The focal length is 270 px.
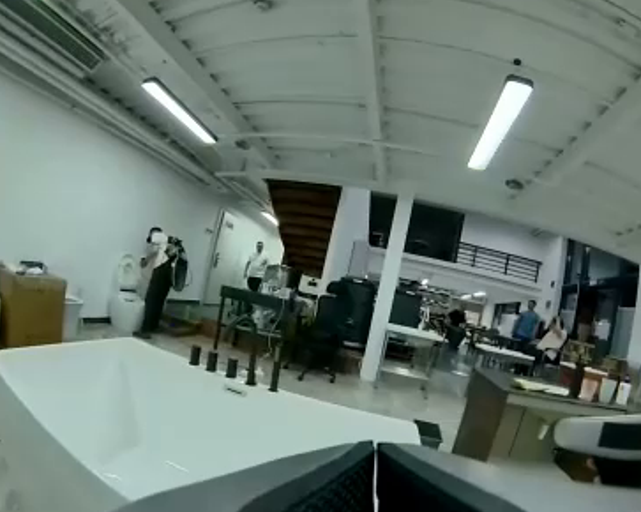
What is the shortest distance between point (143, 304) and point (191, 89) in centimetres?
284.7

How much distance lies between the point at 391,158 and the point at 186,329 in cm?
387.7

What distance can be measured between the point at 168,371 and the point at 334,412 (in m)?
0.79

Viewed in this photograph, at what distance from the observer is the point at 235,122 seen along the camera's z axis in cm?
325.5

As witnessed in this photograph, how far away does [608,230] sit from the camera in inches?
109.87

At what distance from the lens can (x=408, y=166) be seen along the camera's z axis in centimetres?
358.8

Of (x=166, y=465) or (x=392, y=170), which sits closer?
(x=166, y=465)

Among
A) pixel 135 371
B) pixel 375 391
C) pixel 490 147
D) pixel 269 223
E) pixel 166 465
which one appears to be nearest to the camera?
pixel 166 465

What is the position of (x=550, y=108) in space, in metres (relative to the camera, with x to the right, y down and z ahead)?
(1.851, -1.388, 1.707)

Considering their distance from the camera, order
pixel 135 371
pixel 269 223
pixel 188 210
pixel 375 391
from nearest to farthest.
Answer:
pixel 135 371
pixel 375 391
pixel 188 210
pixel 269 223

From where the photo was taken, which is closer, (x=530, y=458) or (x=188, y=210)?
(x=530, y=458)

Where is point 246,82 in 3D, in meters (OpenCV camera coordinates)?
(-0.819, -1.847, 2.712)

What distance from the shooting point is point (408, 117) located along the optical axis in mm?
2629

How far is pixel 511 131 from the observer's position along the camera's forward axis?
219.5 centimetres

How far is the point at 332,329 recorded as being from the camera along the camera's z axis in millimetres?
3332

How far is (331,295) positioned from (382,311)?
732mm

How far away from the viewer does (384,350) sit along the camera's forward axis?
3.37 meters

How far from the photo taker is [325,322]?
3513 mm

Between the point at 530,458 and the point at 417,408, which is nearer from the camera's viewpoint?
the point at 530,458

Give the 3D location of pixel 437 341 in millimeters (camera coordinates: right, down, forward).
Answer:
(1444, 1046, 2984)

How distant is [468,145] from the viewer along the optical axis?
105.85 inches

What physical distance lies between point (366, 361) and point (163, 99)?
385.0 centimetres

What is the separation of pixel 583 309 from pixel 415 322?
17.348 feet
